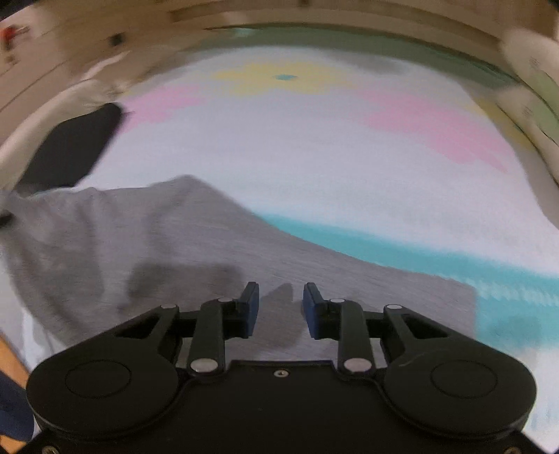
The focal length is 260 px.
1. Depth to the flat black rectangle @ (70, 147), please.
The depth is 40.1 cm.
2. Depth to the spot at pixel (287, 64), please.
The depth is 59.7 cm.
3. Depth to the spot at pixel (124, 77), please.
The depth is 63.5 cm.
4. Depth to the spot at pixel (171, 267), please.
The depth is 23.5 cm.
